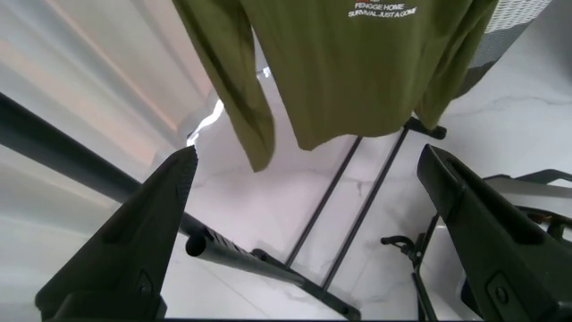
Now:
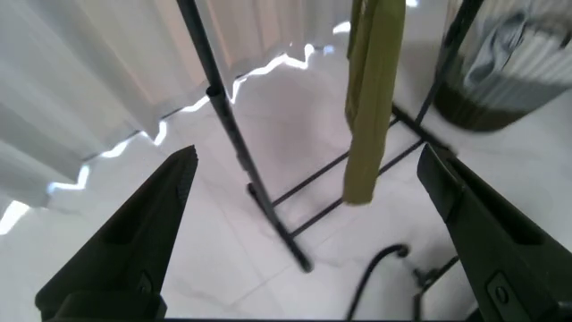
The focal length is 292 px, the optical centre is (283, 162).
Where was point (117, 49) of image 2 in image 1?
[41, 174]
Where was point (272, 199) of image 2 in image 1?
[284, 257]
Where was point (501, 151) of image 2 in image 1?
[482, 109]
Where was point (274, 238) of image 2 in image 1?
[307, 298]
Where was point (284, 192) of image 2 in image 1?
[294, 244]
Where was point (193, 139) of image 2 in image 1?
hidden
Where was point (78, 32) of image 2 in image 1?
out of view
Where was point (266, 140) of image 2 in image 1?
[250, 194]
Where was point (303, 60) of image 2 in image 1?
hidden
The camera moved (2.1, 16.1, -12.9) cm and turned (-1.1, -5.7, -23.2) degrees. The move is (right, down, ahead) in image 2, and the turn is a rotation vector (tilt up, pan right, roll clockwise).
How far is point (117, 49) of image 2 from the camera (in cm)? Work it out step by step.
In image 1: (41, 174)
Lens distortion: small
Without the rotation = (41, 174) rotated by (1.1, 5.7, 23.2) degrees = (100, 84)
Disparity in y = 84 - 49 = 35 px
Pixels from centre = 84 - 162 = -78 px
Depth = (focal length * move down - pixels from centre * move ahead) / disparity = (292 * 16.1 - (-78) * (-12.9)) / 35 = (4701.2 - 1006.2) / 35 = 3695 / 35 = 105.6 cm
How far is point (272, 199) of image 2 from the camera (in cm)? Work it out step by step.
In image 1: (284, 257)
Lens distortion: small
Without the rotation = (284, 257) rotated by (1.1, 5.7, 23.2) degrees = (276, 249)
Disparity in y = 249 - 199 = 50 px
Pixels from centre = 249 - 162 = 87 px
Depth = (focal length * move down - pixels from centre * move ahead) / disparity = (292 * 16.1 - 87 * (-12.9)) / 50 = (4701.2 - (-1122.3)) / 50 = 5823.5 / 50 = 116.5 cm
